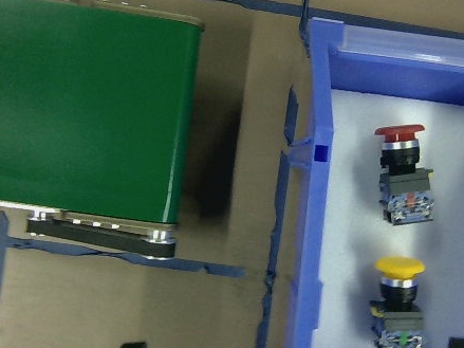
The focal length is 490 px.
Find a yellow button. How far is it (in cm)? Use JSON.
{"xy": [396, 267], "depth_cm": 39.0}
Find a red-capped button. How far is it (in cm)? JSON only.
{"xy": [396, 132], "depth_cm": 38.5}
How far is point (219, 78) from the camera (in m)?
0.435
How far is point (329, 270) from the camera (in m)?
0.414
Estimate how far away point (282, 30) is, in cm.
43.7
